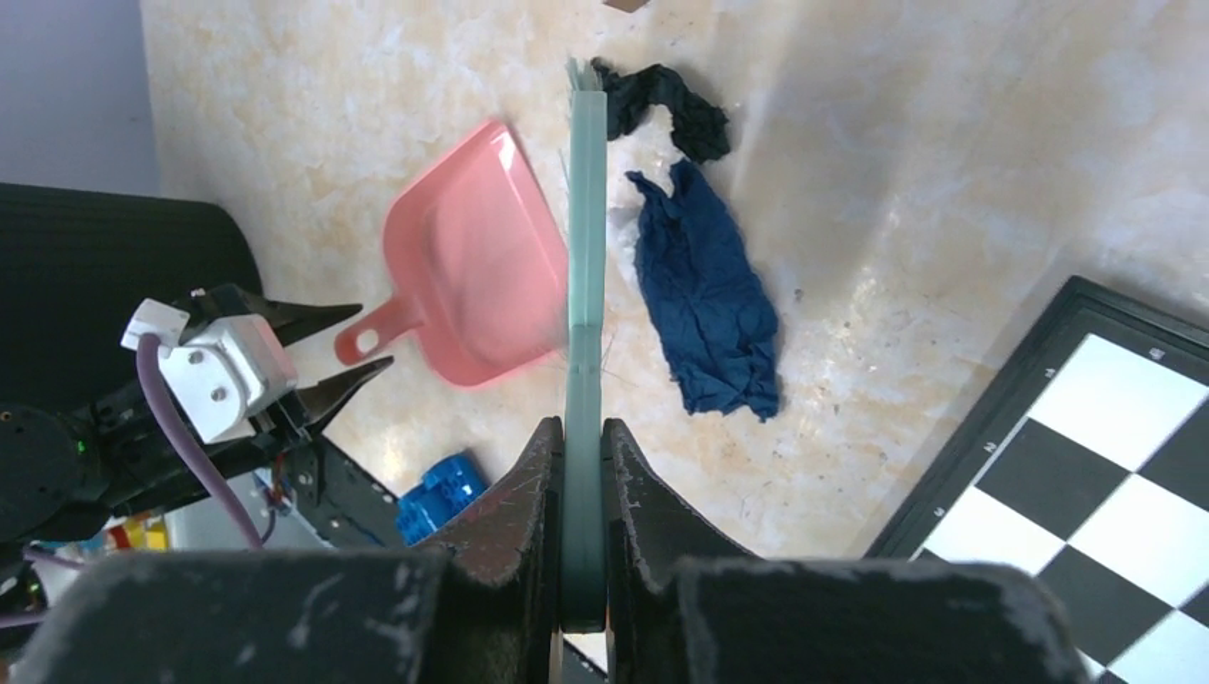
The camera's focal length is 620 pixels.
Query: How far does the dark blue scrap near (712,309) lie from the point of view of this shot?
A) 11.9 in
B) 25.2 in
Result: A) 11.9 in
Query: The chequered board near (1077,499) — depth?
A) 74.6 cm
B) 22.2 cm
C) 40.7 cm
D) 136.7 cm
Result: B) 22.2 cm
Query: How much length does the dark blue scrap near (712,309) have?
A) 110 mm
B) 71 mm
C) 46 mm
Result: A) 110 mm
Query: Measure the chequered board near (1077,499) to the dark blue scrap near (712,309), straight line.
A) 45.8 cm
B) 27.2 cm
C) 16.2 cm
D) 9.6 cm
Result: C) 16.2 cm
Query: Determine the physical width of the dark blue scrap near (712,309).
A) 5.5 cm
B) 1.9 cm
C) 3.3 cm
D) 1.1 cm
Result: A) 5.5 cm
